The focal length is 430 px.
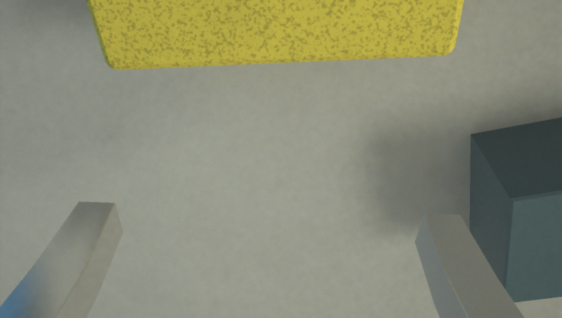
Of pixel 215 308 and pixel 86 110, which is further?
pixel 215 308

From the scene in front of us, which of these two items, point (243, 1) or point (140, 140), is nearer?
point (243, 1)

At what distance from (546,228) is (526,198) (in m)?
0.017

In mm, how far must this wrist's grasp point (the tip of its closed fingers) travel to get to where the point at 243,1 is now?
54

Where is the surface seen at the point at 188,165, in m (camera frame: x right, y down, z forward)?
(-0.038, 0.003, 0.177)

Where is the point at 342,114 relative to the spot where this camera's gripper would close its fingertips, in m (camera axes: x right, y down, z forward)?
(0.026, -0.033, 0.054)

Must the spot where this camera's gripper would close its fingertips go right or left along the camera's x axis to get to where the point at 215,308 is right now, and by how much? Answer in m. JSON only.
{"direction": "left", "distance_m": 0.034}

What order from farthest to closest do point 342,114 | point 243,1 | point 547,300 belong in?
point 547,300
point 342,114
point 243,1

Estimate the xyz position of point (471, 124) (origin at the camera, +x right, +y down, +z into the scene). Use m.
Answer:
(0.072, -0.013, 0.162)

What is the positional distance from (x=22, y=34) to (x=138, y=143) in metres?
0.054

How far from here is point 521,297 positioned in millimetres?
161

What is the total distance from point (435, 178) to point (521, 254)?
4.3 cm

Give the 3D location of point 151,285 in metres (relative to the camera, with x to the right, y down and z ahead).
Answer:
(-0.068, 0.066, 0.224)

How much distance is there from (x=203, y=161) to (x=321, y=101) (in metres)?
0.055

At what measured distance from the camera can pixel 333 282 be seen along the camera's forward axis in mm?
219

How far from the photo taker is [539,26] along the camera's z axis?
13.9cm

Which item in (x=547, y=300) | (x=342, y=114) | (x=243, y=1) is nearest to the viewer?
(x=243, y=1)

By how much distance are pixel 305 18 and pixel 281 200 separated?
99 mm

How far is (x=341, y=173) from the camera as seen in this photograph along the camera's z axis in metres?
0.177

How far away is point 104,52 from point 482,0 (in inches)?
4.48

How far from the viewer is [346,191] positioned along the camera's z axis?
0.600 feet

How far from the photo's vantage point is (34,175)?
0.595 ft

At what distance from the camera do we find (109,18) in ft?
0.340

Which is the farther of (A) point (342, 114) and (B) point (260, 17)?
(A) point (342, 114)

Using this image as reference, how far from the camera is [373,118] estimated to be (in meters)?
0.161

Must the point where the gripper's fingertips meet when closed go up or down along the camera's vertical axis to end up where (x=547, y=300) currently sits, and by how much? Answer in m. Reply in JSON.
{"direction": "down", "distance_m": 0.058}

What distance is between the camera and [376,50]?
107mm
